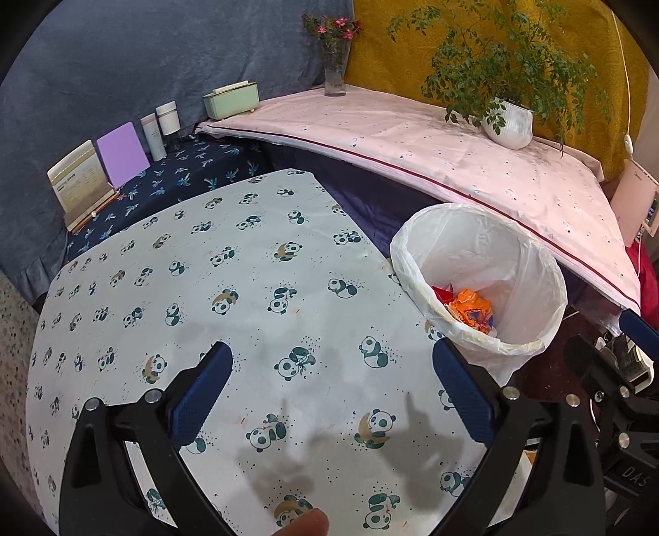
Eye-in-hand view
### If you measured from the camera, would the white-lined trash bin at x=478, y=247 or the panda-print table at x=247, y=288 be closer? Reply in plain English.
Between the panda-print table at x=247, y=288 and the white-lined trash bin at x=478, y=247, the nearer to the camera turns out to be the panda-print table.

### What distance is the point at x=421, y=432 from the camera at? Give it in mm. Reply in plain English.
Looking through the camera, the point at x=421, y=432 is about 167 mm away.

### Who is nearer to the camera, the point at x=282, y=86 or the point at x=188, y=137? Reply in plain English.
Of the point at x=282, y=86 and the point at x=188, y=137, the shallower in depth is the point at x=188, y=137.

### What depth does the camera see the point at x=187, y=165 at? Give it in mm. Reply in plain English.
The point at x=187, y=165 sits 650 mm from the camera.

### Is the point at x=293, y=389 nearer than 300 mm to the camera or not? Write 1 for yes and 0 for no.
1

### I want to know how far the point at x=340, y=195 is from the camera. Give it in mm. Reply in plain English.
In camera coordinates, the point at x=340, y=195 has a depth of 757 mm.

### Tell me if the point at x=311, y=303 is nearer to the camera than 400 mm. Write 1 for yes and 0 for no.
1

